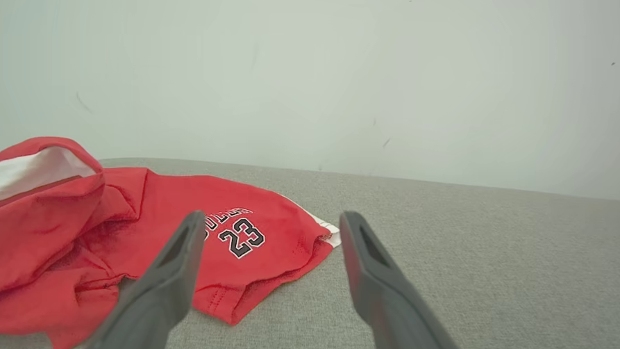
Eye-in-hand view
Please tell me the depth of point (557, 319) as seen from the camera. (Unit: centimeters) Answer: That's 27.7cm.
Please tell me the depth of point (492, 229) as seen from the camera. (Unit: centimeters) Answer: That's 38.4cm.
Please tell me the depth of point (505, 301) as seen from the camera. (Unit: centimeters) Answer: That's 28.5cm.
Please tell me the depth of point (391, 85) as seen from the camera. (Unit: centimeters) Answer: That's 62.1cm.
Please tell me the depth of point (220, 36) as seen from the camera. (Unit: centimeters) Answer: That's 55.3cm.
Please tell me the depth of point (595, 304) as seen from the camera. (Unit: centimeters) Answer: That's 30.0cm.
